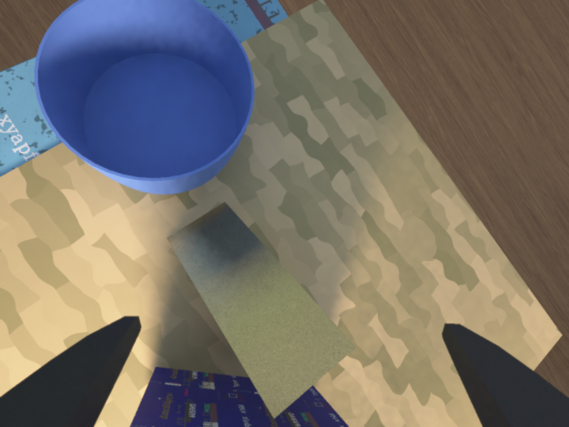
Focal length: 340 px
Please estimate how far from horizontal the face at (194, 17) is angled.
Roughly 89 degrees
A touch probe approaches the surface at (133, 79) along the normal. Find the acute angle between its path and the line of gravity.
Roughly 0 degrees
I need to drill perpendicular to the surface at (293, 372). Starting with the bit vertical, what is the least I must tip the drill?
Roughly 43 degrees
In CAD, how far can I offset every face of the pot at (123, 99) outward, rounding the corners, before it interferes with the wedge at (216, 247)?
Roughly 20 mm
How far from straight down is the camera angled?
Roughly 16 degrees
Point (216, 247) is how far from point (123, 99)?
Roughly 133 mm
